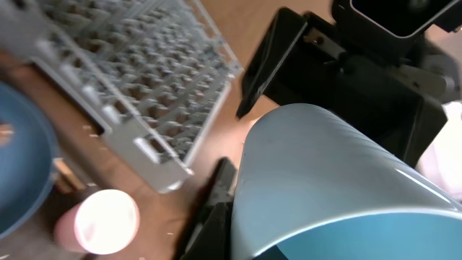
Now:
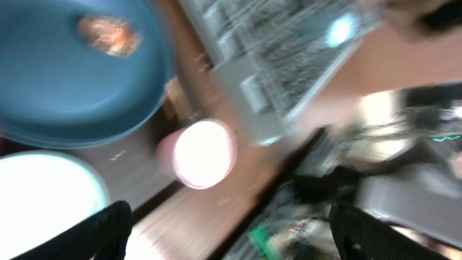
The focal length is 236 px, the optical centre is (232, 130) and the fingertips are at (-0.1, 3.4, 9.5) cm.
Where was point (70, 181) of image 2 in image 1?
out of view
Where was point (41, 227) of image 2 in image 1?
out of view
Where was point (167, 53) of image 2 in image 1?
[49, 131]
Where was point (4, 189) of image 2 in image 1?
out of view
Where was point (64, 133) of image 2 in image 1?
out of view
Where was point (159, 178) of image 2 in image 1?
[67, 257]
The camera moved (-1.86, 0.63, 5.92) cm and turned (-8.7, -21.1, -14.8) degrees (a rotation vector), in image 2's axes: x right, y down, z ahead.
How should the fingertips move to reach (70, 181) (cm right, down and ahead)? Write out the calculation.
Same point in image 1: out of view, so can't triangulate
Estimated depth ≈ 23.2 cm
Right of the camera ≈ -16.2 cm
Down from the camera ≈ 5.1 cm
From the fingertips = (right, down, depth) − fingertips = (-16.2, 5.1, 23.2) − (-0.1, 3.4, 9.5) = (-16.1, 1.7, 13.7) cm
Between the fingers? no
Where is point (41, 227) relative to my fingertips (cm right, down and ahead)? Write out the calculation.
Same point in image 1: out of view, so can't triangulate
Estimated depth ≈ 23.1 cm
Right of the camera ≈ -19.0 cm
Down from the camera ≈ 9.6 cm
From the fingertips = (right, down, depth) − fingertips = (-19.0, 9.6, 23.1) − (-0.1, 3.4, 9.5) = (-18.9, 6.2, 13.6) cm
Between the fingers? no
